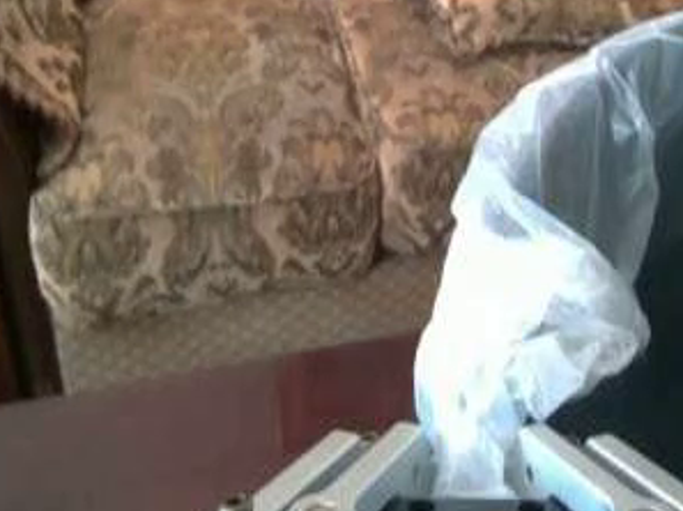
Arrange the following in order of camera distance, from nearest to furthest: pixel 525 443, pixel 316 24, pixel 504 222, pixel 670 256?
pixel 525 443 < pixel 504 222 < pixel 670 256 < pixel 316 24

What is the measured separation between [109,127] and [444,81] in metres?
0.561

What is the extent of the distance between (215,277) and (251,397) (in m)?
0.410

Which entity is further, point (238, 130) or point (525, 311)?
point (238, 130)

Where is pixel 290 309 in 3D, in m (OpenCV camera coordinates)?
(-0.081, 0.064, 1.274)

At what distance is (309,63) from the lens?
54.09 inches

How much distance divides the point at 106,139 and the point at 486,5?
2.206 feet

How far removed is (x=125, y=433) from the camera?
2.607 ft

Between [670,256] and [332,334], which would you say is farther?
[332,334]

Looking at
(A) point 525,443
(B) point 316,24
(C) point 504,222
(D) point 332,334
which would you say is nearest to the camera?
(A) point 525,443

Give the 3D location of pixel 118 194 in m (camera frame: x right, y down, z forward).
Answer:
(-0.330, -0.072, 1.155)

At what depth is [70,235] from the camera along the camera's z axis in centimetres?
115.5

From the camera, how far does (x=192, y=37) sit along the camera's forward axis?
1.416m

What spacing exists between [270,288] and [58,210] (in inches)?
13.01

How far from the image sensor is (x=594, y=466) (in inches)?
5.96

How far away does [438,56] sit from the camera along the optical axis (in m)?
1.363

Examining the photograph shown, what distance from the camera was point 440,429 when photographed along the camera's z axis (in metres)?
0.185

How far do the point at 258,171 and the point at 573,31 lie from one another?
65.1 cm

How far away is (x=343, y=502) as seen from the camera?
0.496ft

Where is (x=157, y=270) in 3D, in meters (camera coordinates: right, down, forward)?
(-0.279, 0.013, 1.192)

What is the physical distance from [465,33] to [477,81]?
0.264 feet

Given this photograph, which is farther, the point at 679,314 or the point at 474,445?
the point at 679,314

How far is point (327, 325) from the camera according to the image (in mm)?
1306
